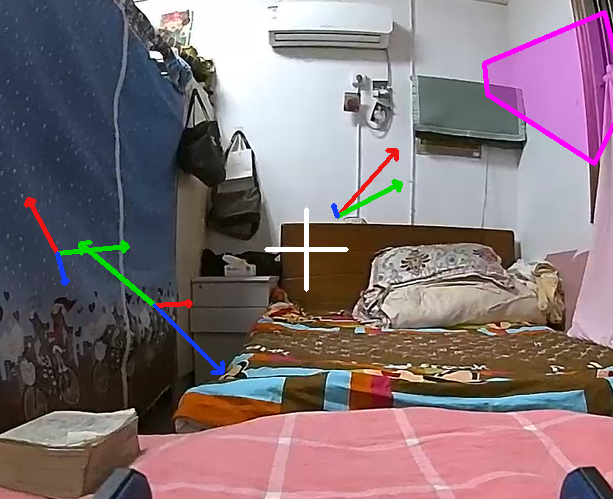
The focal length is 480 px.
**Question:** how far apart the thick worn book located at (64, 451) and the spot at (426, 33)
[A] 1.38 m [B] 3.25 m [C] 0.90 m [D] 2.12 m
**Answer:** [B] 3.25 m

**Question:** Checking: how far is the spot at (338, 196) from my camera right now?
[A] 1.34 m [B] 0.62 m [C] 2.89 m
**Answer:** [C] 2.89 m

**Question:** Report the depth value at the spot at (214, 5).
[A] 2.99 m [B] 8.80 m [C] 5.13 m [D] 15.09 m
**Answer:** [A] 2.99 m

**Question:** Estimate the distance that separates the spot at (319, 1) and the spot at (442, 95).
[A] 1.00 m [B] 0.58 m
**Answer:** [A] 1.00 m

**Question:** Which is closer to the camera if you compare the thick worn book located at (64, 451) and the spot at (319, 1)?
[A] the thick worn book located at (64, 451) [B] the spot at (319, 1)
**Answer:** [A] the thick worn book located at (64, 451)

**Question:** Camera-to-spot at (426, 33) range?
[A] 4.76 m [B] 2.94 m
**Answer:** [B] 2.94 m

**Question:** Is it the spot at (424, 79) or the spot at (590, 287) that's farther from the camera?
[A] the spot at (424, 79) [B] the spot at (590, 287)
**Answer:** [A] the spot at (424, 79)

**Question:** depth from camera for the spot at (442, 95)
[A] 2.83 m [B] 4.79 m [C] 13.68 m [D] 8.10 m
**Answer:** [A] 2.83 m

